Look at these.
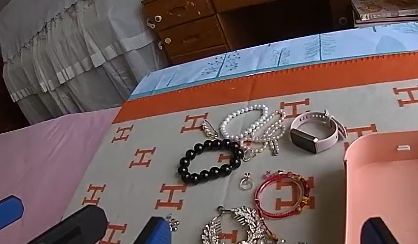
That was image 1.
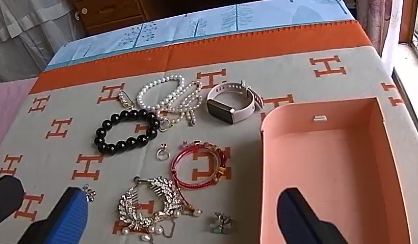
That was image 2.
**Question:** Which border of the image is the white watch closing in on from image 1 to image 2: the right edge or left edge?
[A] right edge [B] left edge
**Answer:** [B]

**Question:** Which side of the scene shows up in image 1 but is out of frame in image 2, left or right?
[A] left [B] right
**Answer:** [A]

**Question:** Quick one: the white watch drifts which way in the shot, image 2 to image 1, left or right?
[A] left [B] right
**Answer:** [B]

